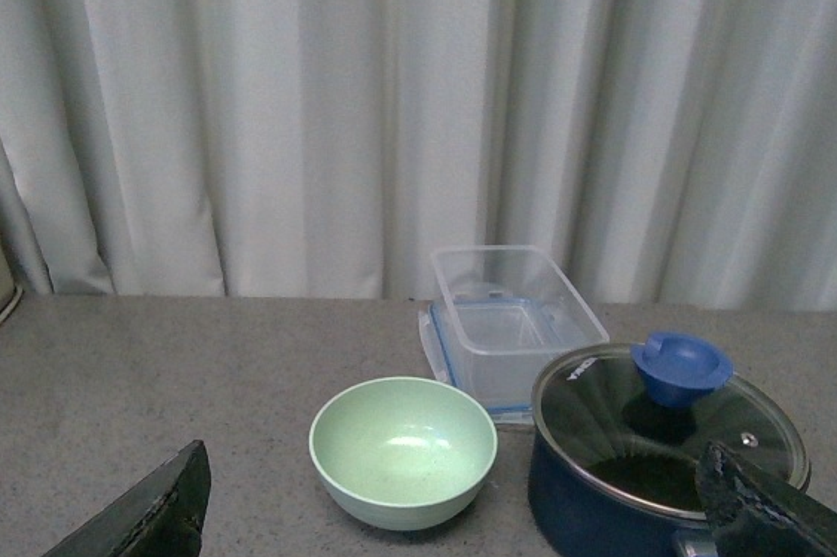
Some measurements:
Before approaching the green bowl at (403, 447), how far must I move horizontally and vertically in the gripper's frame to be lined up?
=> 0.1 centimetres to the left, then 25.6 centimetres down
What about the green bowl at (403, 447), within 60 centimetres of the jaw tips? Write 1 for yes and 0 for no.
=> 1
